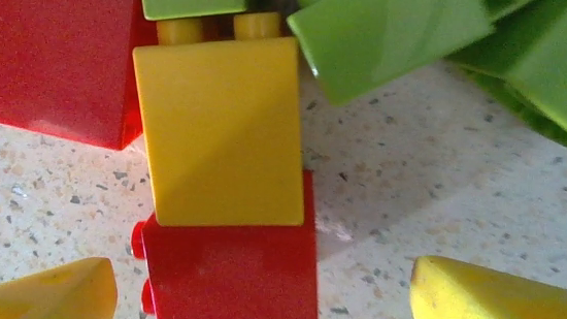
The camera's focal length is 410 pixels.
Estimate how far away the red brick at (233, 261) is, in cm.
9.2
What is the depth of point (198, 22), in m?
0.08
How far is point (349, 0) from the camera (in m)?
0.07
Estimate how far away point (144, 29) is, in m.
0.08
